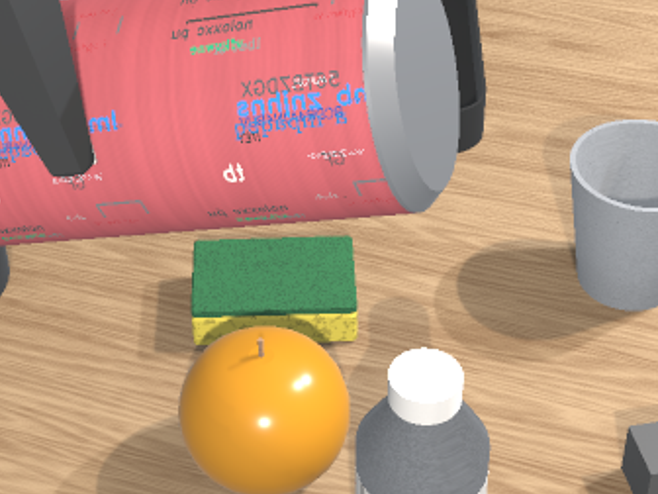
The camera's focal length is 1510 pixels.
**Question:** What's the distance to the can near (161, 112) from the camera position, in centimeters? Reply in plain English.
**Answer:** The camera is 29.5 cm from the can near (161, 112).

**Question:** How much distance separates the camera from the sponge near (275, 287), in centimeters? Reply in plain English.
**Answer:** 79.8 cm.

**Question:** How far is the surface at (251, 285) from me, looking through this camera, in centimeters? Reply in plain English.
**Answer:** 79.9 cm.

